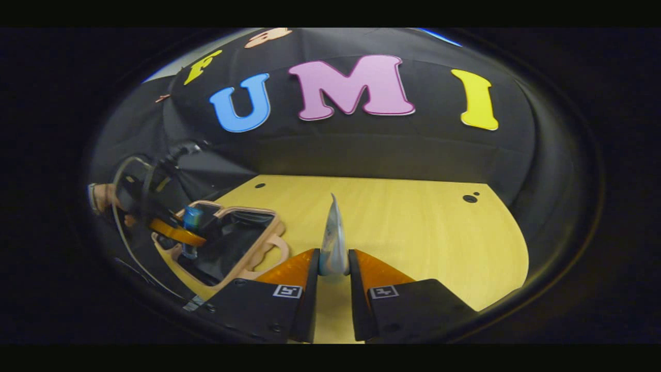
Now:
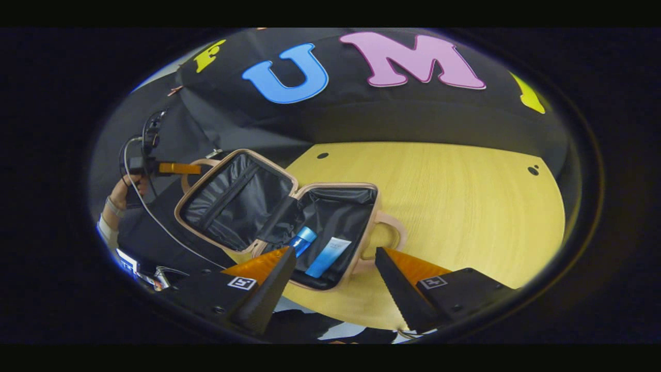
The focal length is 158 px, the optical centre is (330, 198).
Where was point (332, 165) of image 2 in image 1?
[264, 195]
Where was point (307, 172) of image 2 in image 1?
[241, 198]
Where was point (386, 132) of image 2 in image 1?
[315, 165]
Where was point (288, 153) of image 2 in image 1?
[235, 180]
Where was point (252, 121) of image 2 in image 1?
[208, 145]
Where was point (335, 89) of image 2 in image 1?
[273, 122]
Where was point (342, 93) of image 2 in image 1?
[278, 126]
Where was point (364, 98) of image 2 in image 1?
[295, 132]
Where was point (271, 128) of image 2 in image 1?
[221, 154]
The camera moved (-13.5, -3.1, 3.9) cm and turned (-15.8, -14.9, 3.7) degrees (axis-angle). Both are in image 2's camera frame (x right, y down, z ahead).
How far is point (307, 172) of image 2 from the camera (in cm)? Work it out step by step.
Match in image 1: (241, 198)
Lens distortion: too large to triangulate
Depth ≈ 63.0 cm
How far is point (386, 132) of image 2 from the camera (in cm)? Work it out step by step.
Match in image 1: (315, 165)
Lens distortion: too large to triangulate
Depth ≈ 52.1 cm
